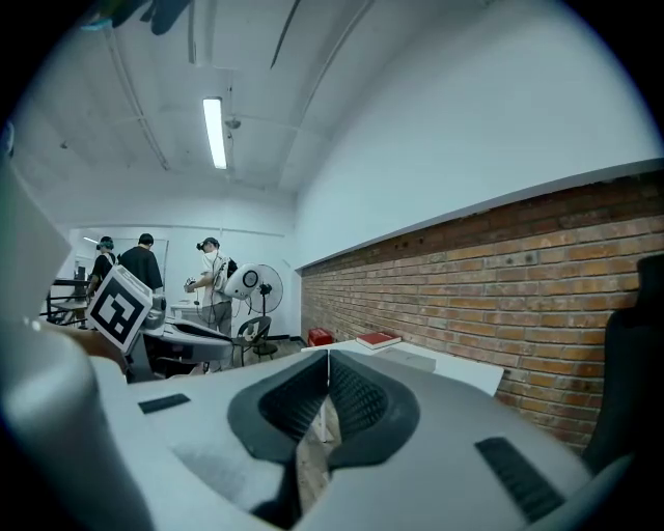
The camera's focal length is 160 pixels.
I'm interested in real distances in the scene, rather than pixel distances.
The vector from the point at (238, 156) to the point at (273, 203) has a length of 1.10 metres.
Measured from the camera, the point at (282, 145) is 1.99 metres away.
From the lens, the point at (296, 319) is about 2.85 metres away.
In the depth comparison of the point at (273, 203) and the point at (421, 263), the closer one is the point at (421, 263).
